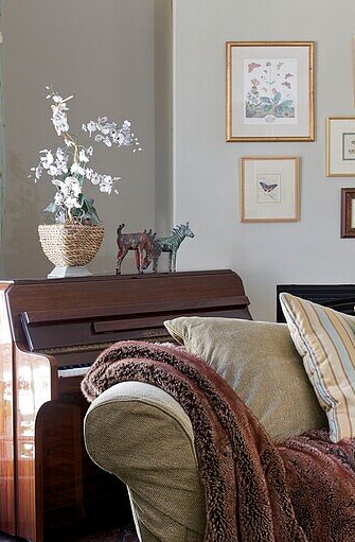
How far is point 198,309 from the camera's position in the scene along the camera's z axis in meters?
3.73

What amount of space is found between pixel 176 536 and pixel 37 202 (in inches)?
124

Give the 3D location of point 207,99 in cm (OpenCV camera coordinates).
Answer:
(15, -87, 432)

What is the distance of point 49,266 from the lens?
15.6 feet

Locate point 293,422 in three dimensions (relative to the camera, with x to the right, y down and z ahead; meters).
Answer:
(0.31, 0.40, 2.28)

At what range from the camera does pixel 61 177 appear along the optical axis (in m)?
4.22

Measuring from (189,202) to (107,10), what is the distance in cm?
124

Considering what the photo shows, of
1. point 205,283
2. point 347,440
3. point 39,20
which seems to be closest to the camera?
point 347,440

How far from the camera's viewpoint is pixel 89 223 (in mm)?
3797

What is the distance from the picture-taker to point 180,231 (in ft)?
13.4

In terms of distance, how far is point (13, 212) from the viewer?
468cm

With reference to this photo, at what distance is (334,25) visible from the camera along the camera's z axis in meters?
4.34

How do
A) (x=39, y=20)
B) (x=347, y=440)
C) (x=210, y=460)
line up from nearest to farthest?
1. (x=210, y=460)
2. (x=347, y=440)
3. (x=39, y=20)

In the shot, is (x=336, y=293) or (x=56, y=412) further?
(x=336, y=293)

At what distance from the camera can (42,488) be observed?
10.1 ft

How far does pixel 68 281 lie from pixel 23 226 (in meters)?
1.44

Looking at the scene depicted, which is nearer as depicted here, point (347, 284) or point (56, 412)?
point (56, 412)

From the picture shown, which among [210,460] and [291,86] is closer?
[210,460]

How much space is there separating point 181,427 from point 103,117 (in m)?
2.92

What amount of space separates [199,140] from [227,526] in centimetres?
285

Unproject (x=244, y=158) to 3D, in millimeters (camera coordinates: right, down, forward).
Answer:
(337, -566, 4318)

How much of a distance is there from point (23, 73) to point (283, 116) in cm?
148

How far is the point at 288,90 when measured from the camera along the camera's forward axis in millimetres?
4321
